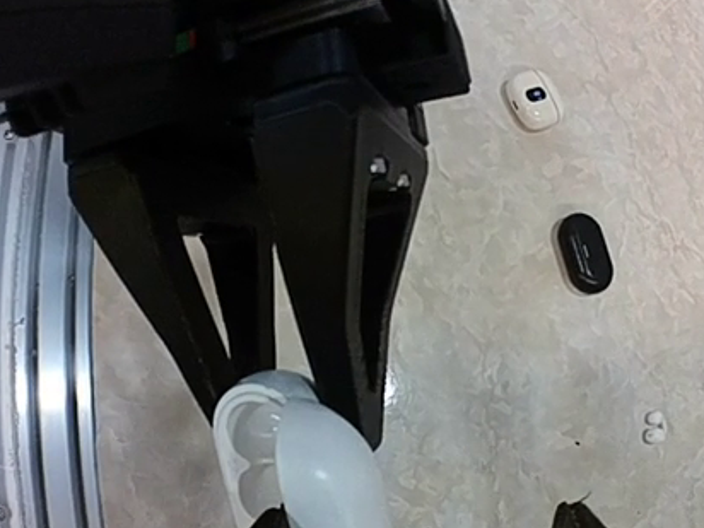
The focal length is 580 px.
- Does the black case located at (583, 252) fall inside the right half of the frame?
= yes
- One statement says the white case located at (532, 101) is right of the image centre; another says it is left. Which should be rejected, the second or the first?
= the second
